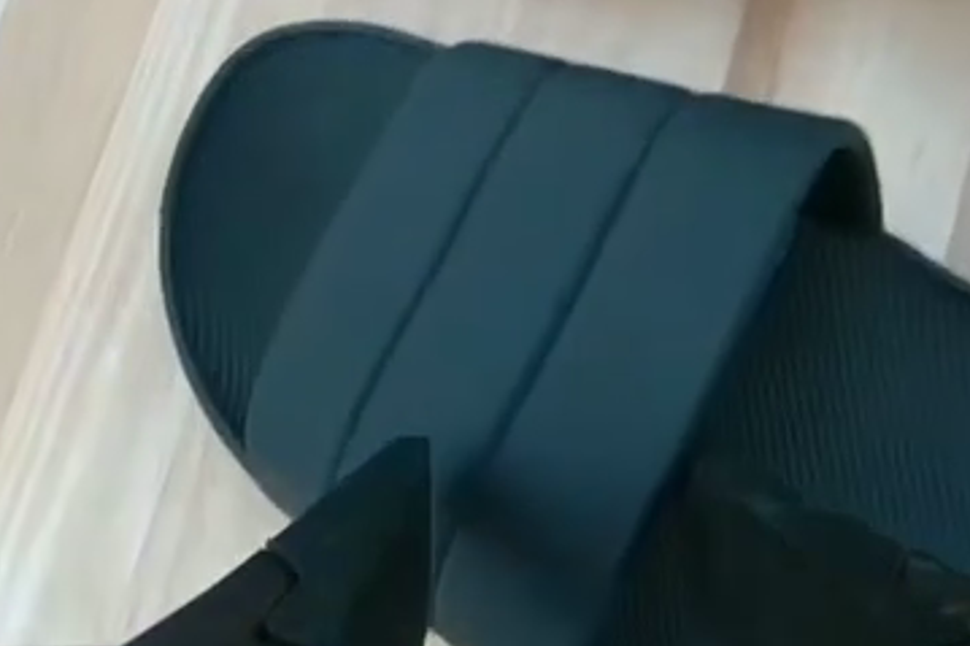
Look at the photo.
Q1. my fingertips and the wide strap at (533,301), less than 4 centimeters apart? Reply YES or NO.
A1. YES

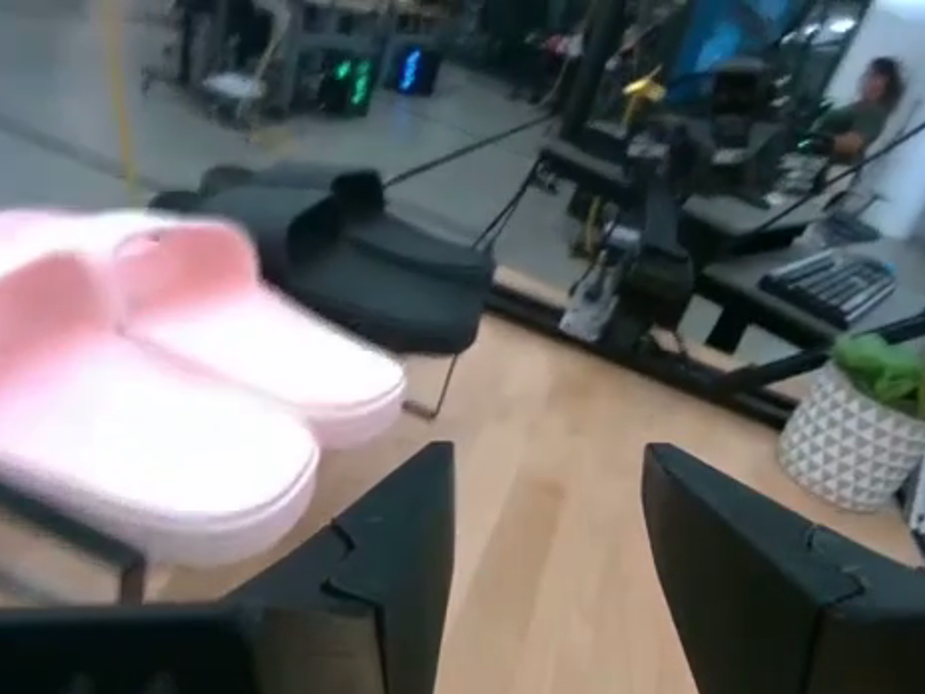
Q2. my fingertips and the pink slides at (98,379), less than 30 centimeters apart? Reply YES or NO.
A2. YES

